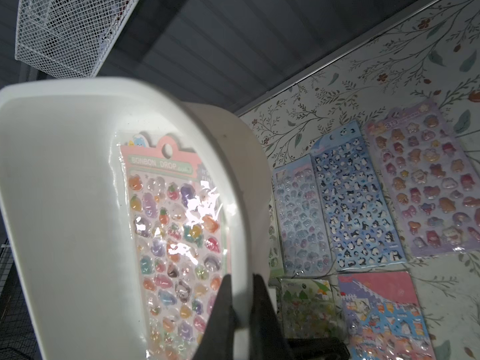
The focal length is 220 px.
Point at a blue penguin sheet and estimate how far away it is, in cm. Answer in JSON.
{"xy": [361, 229], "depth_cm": 34.5}
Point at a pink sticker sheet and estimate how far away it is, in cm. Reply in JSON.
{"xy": [447, 211], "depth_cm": 28.0}
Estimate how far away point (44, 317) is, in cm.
14.4
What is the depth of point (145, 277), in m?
0.174
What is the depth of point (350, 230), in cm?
35.6
